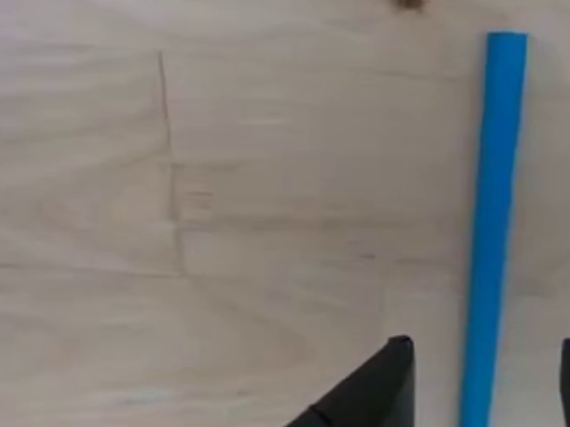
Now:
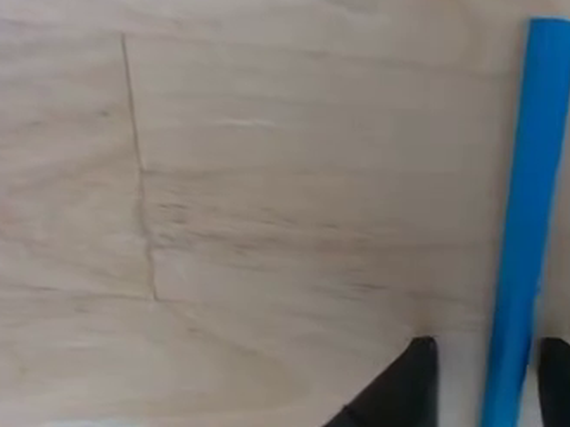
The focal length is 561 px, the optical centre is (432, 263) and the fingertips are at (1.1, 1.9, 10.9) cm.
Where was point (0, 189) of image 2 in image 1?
[49, 185]
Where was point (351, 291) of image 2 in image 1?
[350, 261]
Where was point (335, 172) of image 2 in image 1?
[335, 161]
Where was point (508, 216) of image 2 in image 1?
[477, 194]
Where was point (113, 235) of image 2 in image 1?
[147, 222]
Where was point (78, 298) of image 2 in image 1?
[116, 278]
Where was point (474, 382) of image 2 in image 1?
[455, 338]
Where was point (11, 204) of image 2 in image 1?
[58, 198]
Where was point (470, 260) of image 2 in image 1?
[447, 231]
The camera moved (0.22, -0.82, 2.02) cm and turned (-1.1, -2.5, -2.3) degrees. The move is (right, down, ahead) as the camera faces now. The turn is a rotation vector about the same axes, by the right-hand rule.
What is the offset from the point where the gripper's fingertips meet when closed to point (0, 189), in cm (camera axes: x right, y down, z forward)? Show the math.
Match in image 1: (49, 185)
Lens distortion: small
With the camera's turn undone = (49, 185) rotated by (1.1, 2.5, 2.3) degrees = (86, 162)
Shift in x = 86 - 0 = 86 px
Pixels from centre = 86 - 432 = -346 px
Depth = (focal length × move right - pixels from centre × move ahead) / shift = (561 × 0.22 - (-346) × 2.02) / 86 = (123.42 - (-698.92)) / 86 = 822.34 / 86 = 9.6 cm
Right of the camera = (x - centre x) × depth / focal length = (0 - 432) × 9.6 / 561 = -7.4 cm
Down from the camera = (y - centre y) × depth / focal length = (189 - 263) × 9.6 / 561 = -1.3 cm
From the fingertips = (right, down, depth) - fingertips = (-7.4, -1.3, 9.6) - (1.1, 1.9, 10.9) = (-8.5, -3.2, -1.3) cm
If I closed now, would that point be between the fingertips? no
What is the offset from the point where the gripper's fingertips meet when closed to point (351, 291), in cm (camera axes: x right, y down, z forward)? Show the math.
Match in image 1: (350, 261)
Lens distortion: small
With the camera's turn undone = (350, 261) rotated by (1.1, 2.5, 2.3) degrees = (375, 247)
Shift in y = 247 - 291 = -44 px
Pixels from centre = 247 - 263 = -16 px
Depth = (focal length × move down - pixels from centre × move ahead) / shift = (561 × (-0.82) - (-16) × 2.02) / (-44) = (-460.02 - (-32.32)) / (-44) = -427.7 / (-44) = 9.7 cm
Right of the camera = (x - centre x) × depth / focal length = (351 - 432) × 9.7 / 561 = -1.4 cm
Down from the camera = (y - centre y) × depth / focal length = (291 - 263) × 9.7 / 561 = 0.5 cm
From the fingertips = (right, down, depth) - fingertips = (-1.4, 0.5, 9.7) - (1.1, 1.9, 10.9) = (-2.5, -1.4, -1.2) cm
If I closed now, would that point be between the fingertips? maybe
